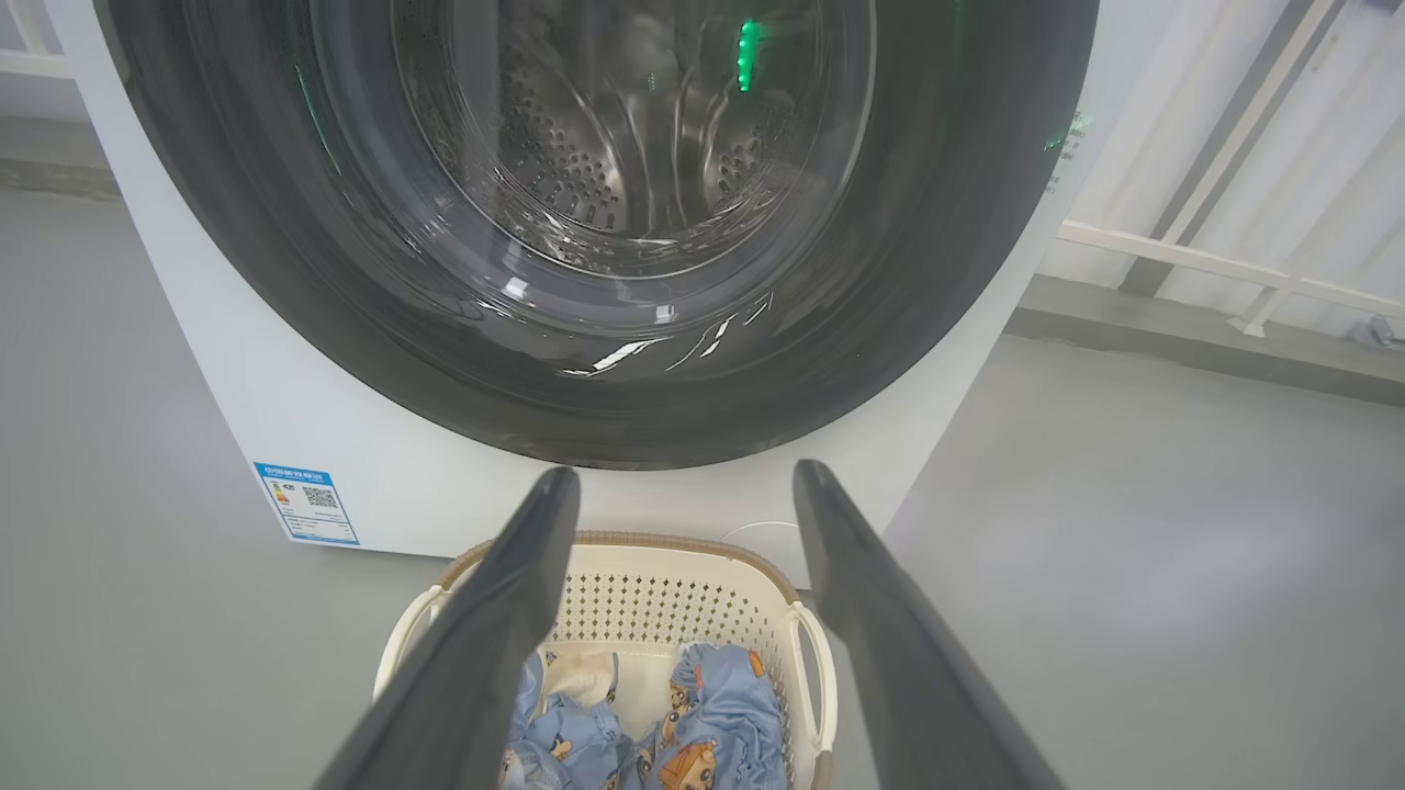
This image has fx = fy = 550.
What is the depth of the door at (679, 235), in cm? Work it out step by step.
Physical size ~ 43.6 cm
Opposite edges: (205, 235), (1020, 235)
Size in the image = 1020 - 205 = 815 px
Depth = focal length * physical size / size in the image = 550 * 43.6 / 815 = 29.4 cm
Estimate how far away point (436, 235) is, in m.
0.335
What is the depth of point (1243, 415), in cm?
103.3
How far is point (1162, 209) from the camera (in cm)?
111.3
